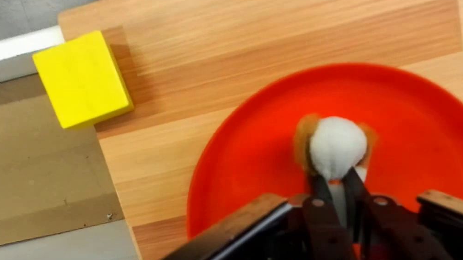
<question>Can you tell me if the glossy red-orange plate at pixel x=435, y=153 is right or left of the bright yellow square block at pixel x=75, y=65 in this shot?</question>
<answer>Right</answer>
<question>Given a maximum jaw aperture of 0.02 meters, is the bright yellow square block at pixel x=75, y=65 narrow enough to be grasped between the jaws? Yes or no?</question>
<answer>No</answer>
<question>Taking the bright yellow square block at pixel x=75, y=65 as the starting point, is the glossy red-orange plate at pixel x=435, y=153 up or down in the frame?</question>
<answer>Down</answer>
